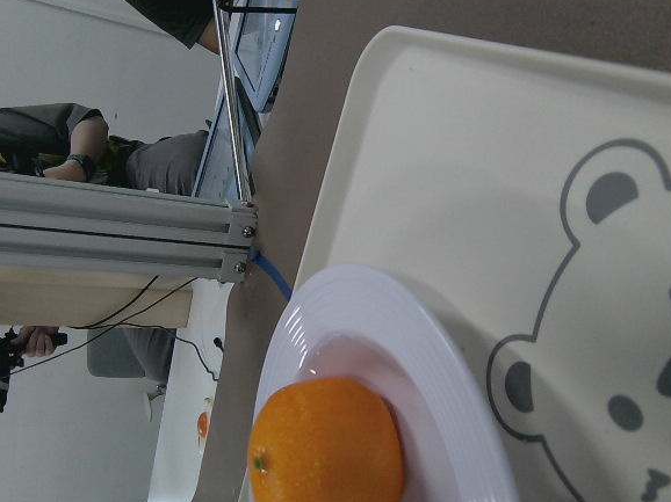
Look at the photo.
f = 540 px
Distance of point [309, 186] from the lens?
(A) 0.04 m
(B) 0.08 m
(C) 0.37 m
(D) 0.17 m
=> (C) 0.37 m
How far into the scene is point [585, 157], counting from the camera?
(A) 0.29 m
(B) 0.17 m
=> (B) 0.17 m
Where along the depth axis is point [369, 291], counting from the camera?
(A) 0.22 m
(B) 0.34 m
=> (A) 0.22 m
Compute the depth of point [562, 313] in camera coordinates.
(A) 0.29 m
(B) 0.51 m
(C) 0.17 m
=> (C) 0.17 m
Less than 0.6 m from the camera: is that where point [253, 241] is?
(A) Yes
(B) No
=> (A) Yes
